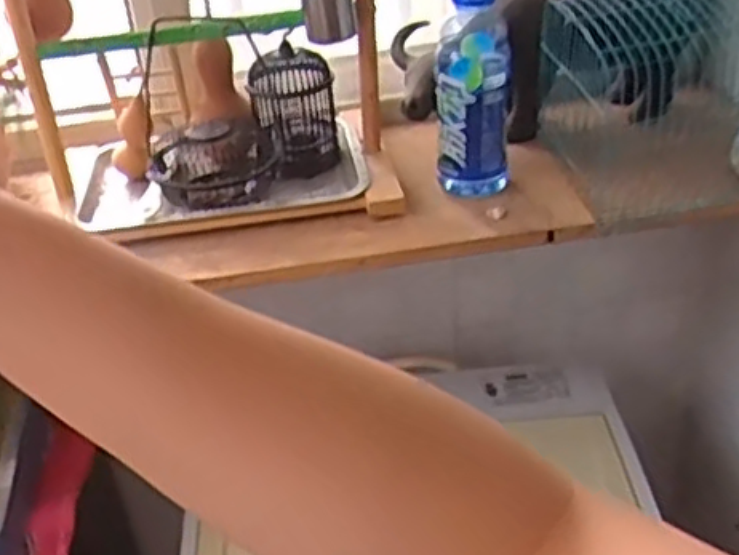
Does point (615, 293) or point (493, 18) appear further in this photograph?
point (615, 293)

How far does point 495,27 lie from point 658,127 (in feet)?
1.083

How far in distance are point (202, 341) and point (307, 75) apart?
68.1 cm

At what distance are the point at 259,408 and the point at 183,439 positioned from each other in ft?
0.083

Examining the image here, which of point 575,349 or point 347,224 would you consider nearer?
point 347,224

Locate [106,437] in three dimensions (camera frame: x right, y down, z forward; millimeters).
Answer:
(-82, 50, 274)

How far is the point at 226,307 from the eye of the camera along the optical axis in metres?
0.275

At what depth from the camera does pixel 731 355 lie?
1.036 metres

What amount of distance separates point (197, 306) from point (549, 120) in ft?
2.470

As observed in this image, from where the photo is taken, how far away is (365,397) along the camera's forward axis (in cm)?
29.5

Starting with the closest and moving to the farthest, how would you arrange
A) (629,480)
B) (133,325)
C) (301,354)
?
(133,325) < (301,354) < (629,480)

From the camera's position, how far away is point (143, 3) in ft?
3.071

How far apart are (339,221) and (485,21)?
0.758 ft

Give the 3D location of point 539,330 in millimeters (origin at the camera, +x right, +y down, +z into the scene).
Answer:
(234, 73, 1248)

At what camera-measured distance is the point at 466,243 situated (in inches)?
32.43

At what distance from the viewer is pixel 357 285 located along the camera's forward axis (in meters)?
1.037

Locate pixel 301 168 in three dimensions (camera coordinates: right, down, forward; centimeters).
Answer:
(-7.2, -11.4, 93.2)

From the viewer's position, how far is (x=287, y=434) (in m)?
0.279

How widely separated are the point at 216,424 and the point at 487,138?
62.4cm

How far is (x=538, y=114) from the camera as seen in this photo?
94.9cm

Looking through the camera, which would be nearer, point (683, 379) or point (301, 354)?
point (301, 354)

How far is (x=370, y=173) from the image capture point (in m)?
0.900

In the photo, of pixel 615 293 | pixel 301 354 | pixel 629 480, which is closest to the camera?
pixel 301 354
